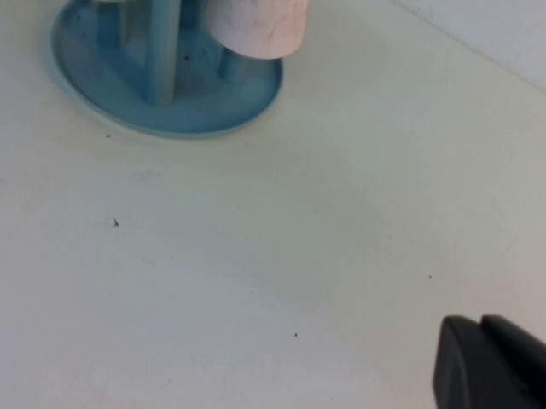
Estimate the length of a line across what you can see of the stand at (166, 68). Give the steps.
True size ≈ 18.9 cm
Edge pixels: (56, 68), (282, 68)
Size in pixels = 282 - 56 = 226 px
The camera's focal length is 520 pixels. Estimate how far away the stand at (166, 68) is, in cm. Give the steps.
Distance = focal length * true size / size in pixels = 520 * 18.9 / 226 = 43.5 cm
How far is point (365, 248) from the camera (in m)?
0.392
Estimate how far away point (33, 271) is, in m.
0.318
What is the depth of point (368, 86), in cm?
49.3
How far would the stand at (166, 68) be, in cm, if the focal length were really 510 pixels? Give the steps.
Distance = focal length * true size / size in pixels = 510 * 18.9 / 226 = 42.7 cm
